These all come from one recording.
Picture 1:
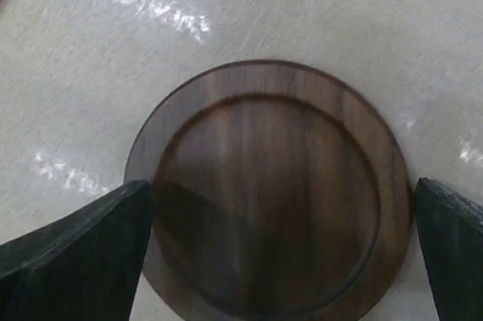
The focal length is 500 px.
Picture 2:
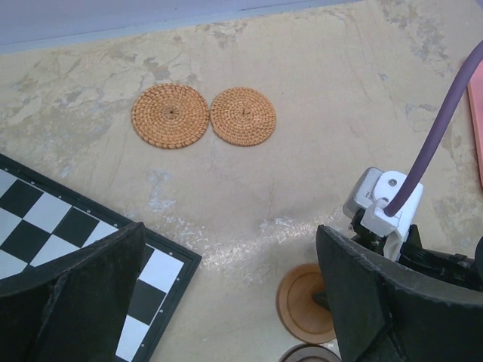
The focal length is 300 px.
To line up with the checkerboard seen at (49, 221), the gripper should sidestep left.
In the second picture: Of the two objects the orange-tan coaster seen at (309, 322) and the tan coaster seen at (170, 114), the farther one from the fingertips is the tan coaster.
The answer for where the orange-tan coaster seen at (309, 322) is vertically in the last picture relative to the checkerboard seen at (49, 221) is down.
